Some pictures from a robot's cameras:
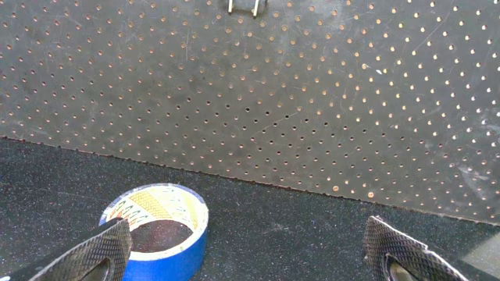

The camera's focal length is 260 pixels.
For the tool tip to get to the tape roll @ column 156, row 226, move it 0.10 m to the left, 0.13 m down and 0.12 m forward.
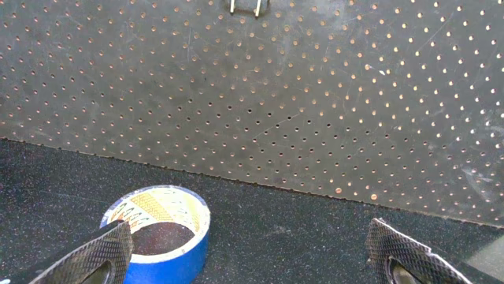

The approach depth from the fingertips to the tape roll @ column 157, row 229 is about 0.12 m.
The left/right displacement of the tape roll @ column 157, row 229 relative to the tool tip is 0.10 m to the left.
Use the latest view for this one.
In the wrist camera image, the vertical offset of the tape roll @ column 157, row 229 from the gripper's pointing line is 0.13 m down.
